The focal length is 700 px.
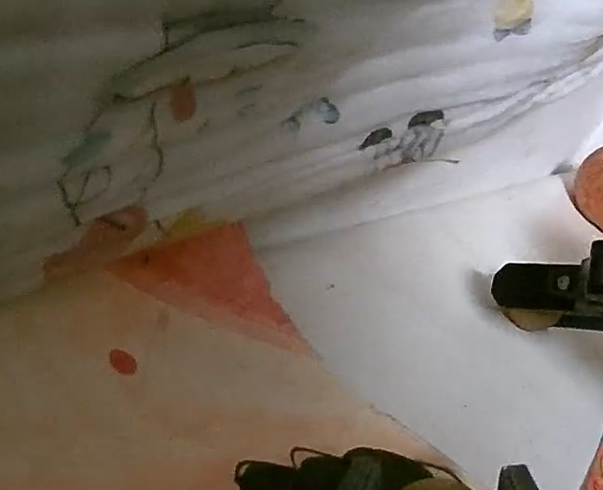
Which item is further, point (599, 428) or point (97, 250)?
point (599, 428)

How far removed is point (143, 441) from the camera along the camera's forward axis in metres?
0.149

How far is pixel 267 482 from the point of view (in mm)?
158

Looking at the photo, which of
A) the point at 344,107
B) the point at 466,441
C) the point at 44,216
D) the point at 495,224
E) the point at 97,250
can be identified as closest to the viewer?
the point at 44,216

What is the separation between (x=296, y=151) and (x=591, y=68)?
174 millimetres

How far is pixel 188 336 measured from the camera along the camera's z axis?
17.6cm

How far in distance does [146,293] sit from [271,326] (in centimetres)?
4.0

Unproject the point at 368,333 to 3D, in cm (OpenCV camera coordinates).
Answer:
(2.2, 2.9, 22.4)

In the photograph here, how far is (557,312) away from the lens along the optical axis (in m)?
0.227

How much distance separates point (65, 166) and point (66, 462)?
0.203ft

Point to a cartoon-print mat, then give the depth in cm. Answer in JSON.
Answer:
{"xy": [60, 416], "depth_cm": 14.2}

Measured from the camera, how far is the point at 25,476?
5.03 inches

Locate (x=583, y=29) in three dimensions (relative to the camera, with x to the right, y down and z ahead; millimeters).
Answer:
(97, -79, 223)

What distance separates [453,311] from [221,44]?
169 millimetres

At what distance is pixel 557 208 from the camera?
41.7cm

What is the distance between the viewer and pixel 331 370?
0.660 ft

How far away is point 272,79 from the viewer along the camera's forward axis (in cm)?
14.3

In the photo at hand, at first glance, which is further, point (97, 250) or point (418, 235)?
point (418, 235)
